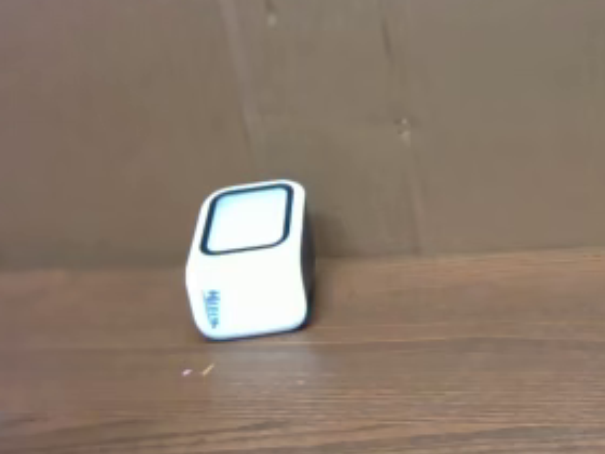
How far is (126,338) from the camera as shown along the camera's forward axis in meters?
0.609

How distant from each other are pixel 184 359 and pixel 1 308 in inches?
10.79

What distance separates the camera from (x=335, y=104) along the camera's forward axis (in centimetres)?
63.1

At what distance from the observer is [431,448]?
15.20 inches

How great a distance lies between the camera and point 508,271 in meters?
0.574

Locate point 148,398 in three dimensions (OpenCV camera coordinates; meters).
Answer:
(-0.105, 0.120, 0.510)

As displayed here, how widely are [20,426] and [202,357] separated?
0.127 meters

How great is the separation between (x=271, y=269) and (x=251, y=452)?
157 millimetres

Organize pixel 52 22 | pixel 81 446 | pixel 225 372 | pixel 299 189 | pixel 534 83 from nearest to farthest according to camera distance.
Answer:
pixel 81 446
pixel 225 372
pixel 534 83
pixel 299 189
pixel 52 22

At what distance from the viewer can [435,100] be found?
59.4 cm

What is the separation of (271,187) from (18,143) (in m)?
0.314

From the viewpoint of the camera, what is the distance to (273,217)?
0.587 meters

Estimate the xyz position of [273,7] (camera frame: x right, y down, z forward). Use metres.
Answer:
(-0.021, -0.185, 0.623)

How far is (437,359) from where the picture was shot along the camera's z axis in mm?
471

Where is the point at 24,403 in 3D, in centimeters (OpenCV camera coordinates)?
(-19.6, 12.8, 54.4)

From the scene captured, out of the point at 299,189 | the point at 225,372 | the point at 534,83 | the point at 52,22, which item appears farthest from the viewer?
the point at 52,22

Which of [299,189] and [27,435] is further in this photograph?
[299,189]

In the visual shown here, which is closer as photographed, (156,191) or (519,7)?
(519,7)

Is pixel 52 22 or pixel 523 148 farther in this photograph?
pixel 52 22

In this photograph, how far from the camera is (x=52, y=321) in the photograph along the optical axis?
0.678 metres

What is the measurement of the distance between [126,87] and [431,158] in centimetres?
29.9

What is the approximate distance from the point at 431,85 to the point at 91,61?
0.328 metres

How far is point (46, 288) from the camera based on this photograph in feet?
2.501
